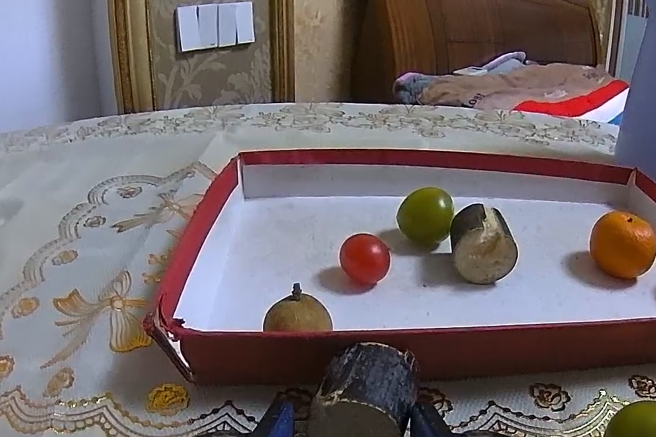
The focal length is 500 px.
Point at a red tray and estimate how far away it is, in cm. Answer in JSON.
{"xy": [270, 223], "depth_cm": 31.6}
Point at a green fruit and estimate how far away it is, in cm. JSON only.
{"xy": [648, 432], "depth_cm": 14.5}
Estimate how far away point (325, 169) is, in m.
0.341
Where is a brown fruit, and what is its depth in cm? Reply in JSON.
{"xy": [299, 313], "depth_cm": 20.0}
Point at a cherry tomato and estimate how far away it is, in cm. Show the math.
Pixel: (362, 256)
Edges: (346, 240), (383, 276)
Apparent size = sqrt((383 - 346)**2 + (276 - 240)**2) = 52 px
Physical size ~ 2.7 cm
Distance = focal length * physical size / apparent size = 500 * 2.7 / 52 = 26.0 cm
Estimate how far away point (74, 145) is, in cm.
48.7
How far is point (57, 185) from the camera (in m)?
0.383
